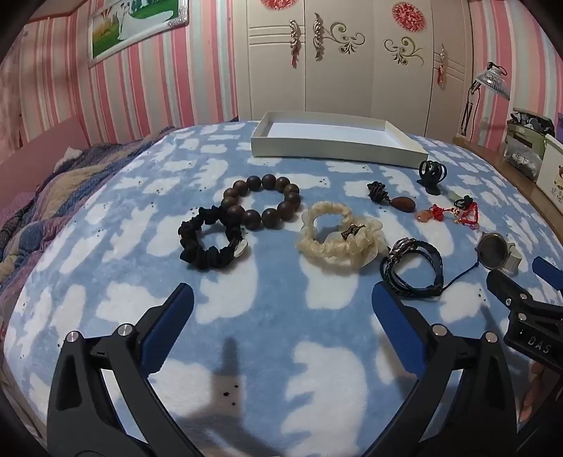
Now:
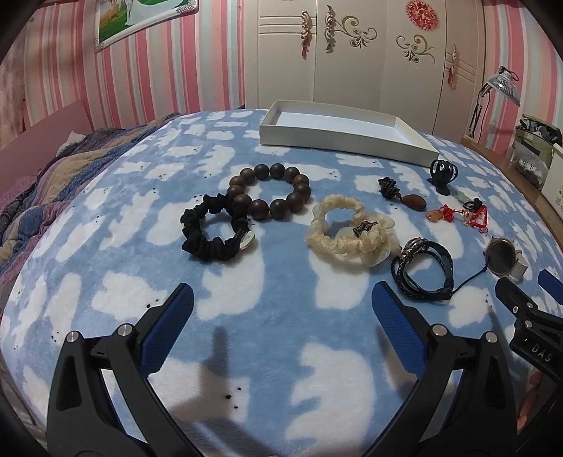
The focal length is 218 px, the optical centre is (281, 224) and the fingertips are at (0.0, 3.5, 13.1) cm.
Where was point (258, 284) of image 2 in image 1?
[252, 289]
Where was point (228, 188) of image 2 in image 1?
[222, 200]
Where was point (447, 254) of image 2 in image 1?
[436, 252]
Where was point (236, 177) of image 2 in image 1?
[230, 189]
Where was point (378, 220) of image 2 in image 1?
[366, 223]
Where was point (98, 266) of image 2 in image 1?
[102, 277]
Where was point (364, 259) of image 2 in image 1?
[353, 262]
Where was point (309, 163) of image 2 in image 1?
[300, 172]
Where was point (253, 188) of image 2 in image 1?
[246, 199]
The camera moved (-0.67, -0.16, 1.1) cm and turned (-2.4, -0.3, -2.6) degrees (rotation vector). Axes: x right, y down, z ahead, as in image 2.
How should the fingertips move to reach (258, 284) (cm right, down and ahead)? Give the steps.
In image 1: (252, 289)
Lens distortion: small
With the camera's turn undone = (252, 289) rotated by (2.4, 0.3, 2.6) degrees = (251, 278)
Shift in x = 251 - 258 = -7 px, too small to triangulate
Estimated depth ~ 15.5 cm
Right of the camera = (x - centre x) * depth / focal length = (258 - 281) * 15.5 / 218 = -1.6 cm
Down from the camera = (y - centre y) * depth / focal length = (284 - 224) * 15.5 / 218 = 4.3 cm
Offset = (right, down, depth) - fingertips = (-1.6, 4.3, 15.5) - (0.0, 3.5, 13.1) = (-1.6, 0.8, 2.4) cm
Would the fingertips close on that exact spot? no
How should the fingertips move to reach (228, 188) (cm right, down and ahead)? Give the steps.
In image 1: (222, 200)
Lens distortion: small
With the camera's turn undone = (222, 200) rotated by (2.4, 0.3, 2.6) degrees = (224, 188)
Shift in x = 224 - 228 = -4 px, too small to triangulate
Estimated depth ~ 22.6 cm
Right of the camera = (x - centre x) * depth / focal length = (228 - 281) * 22.6 / 218 = -5.5 cm
Down from the camera = (y - centre y) * depth / focal length = (188 - 224) * 22.6 / 218 = -3.7 cm
Offset = (right, down, depth) - fingertips = (-5.5, -3.7, 22.6) - (0.0, 3.5, 13.1) = (-5.5, -7.2, 9.5) cm
Would the fingertips close on that exact spot? no
